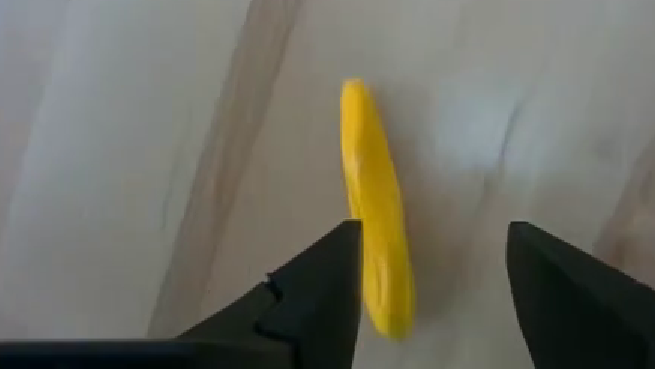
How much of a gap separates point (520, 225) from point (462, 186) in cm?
3.2

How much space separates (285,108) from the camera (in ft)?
0.434

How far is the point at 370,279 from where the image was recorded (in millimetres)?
126

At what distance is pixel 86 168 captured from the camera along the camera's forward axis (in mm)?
139

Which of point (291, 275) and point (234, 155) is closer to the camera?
point (291, 275)

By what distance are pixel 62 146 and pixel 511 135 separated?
0.121m

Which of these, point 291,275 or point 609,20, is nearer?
point 291,275

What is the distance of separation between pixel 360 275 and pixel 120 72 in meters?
0.087

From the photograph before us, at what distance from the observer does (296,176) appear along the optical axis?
134 millimetres

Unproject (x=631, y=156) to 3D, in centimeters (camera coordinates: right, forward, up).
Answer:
(8.5, 12.5, 0.7)

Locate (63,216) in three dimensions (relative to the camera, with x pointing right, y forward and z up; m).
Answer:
(-0.070, 0.141, -0.008)

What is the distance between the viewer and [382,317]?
126mm

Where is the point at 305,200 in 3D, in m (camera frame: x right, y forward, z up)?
(-0.006, 0.134, -0.004)

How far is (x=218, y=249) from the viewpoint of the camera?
0.453 ft

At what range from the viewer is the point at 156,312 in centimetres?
14.1

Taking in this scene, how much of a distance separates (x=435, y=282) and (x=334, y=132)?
5.0 centimetres

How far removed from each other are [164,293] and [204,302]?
0.011 meters

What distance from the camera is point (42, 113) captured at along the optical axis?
13.8cm

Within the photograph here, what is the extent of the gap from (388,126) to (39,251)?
0.100 meters

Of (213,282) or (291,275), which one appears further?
(213,282)

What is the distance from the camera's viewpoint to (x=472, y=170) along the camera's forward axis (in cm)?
12.9
